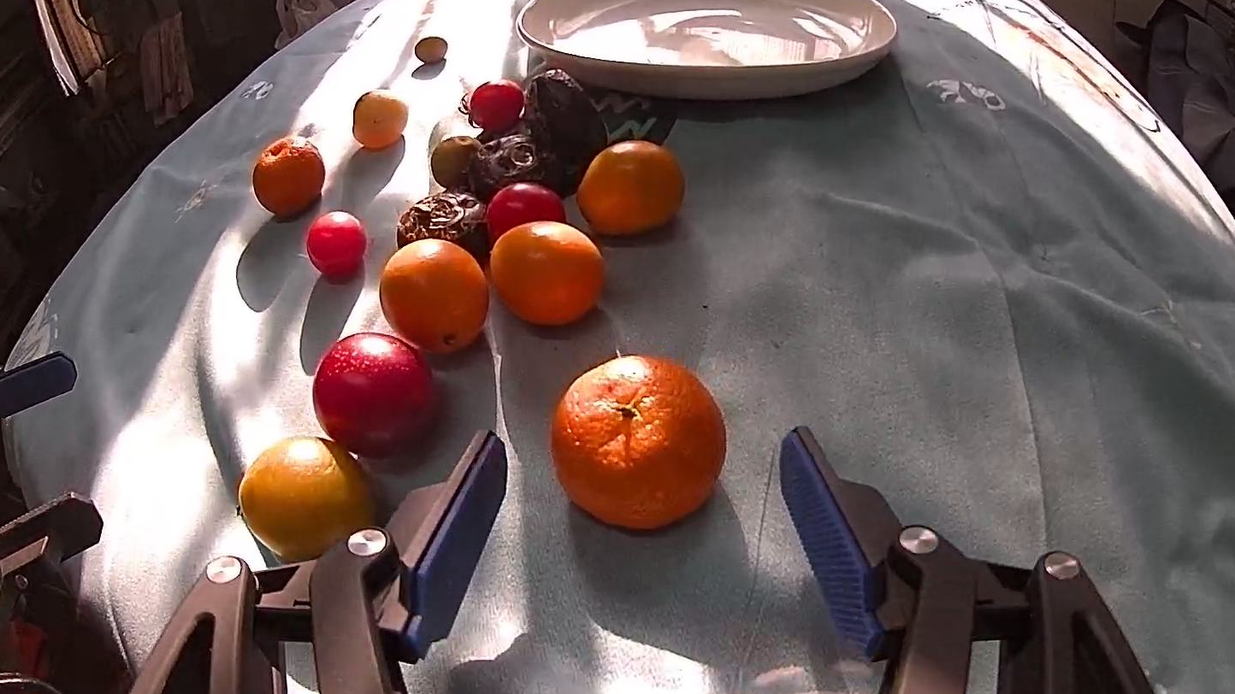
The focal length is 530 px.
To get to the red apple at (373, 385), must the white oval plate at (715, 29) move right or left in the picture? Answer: left
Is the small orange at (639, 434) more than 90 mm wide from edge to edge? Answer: no
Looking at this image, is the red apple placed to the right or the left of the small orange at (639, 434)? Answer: left
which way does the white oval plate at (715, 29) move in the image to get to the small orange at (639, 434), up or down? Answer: down
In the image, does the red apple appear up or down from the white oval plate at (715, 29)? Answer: down
